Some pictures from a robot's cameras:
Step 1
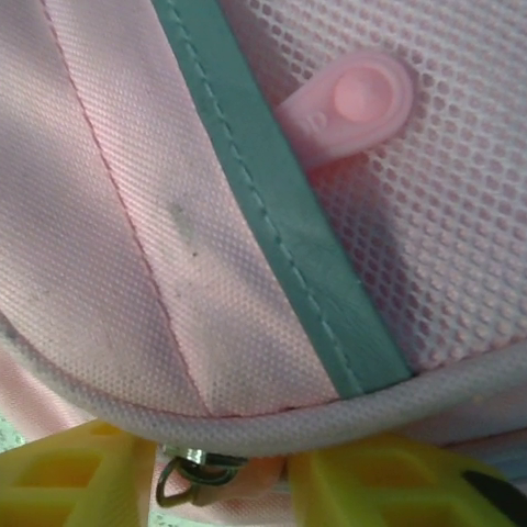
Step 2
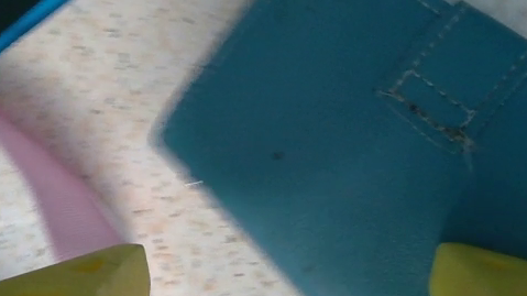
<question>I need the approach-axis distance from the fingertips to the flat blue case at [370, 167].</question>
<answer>roughly 24 mm</answer>
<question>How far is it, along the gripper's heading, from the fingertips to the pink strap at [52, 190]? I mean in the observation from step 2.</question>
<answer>roughly 63 mm</answer>
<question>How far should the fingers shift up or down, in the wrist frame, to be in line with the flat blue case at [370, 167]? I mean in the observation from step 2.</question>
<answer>up 9 mm</answer>
